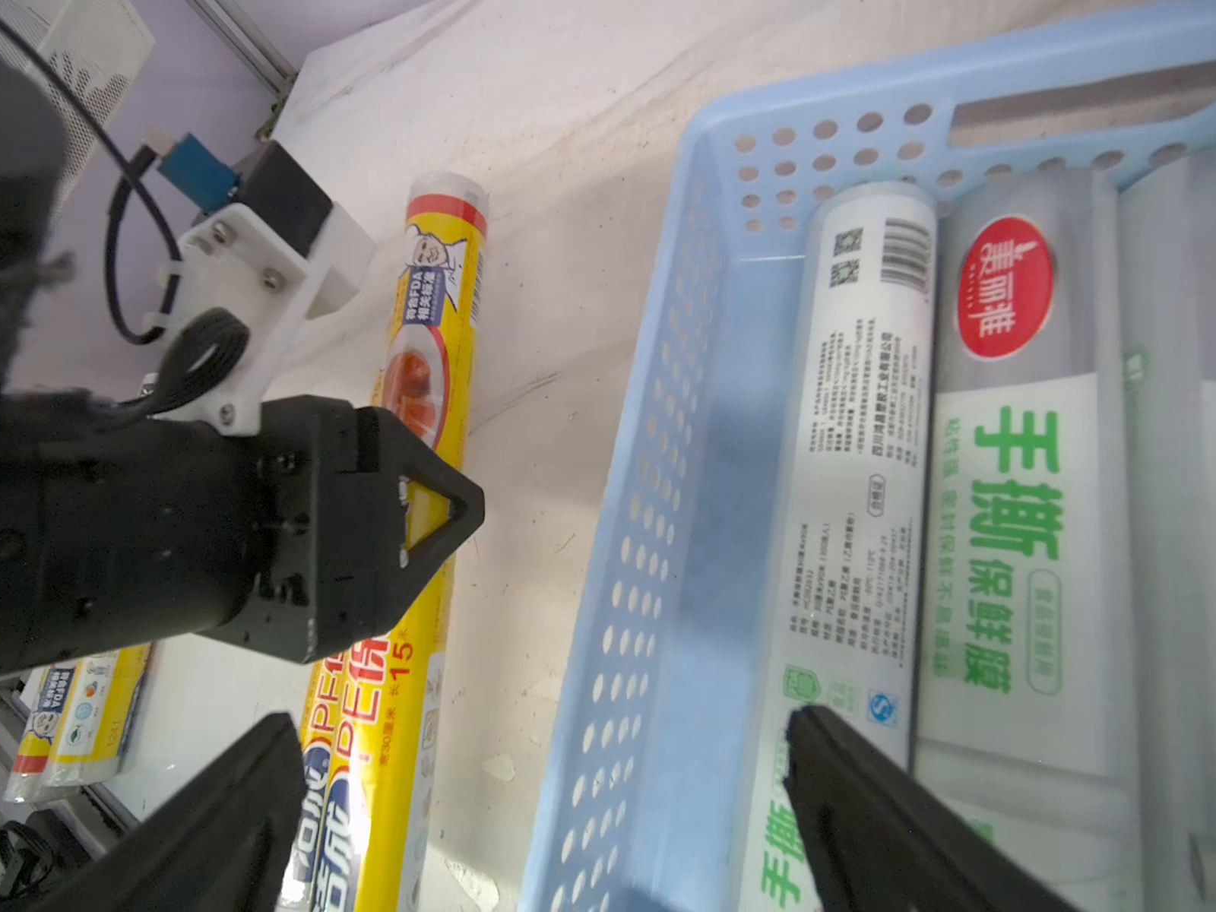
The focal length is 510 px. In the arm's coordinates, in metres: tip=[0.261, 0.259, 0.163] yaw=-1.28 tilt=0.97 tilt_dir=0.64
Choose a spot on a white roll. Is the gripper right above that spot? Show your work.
White roll: pixel (1005, 552)
Going straight down, the gripper lands at: (699, 716)
Gap right in the picture ≈ 0.105 m
Gap up in the picture ≈ 0.045 m
Picture right, in the arm's axes = (cos(yaw), sin(yaw)) = (cos(-1.28), sin(-1.28)) = (0.287, -0.958)
Picture up, in the arm's axes = (-sin(yaw), cos(yaw)) = (0.958, 0.287)
Move = gap right × picture right + gap up × picture up = 0.105 × (0.287, -0.958) + 0.045 × (0.958, 0.287) = (0.073, -0.088) m
New position = tip + move = (0.261, 0.259) + (0.073, -0.088) = (0.334, 0.171) m
Distance to move = √(0.073² + (-0.088)²) = 0.114 m
Lined up (within 0.02 m)? 0.114 ≥ 0.02, so no
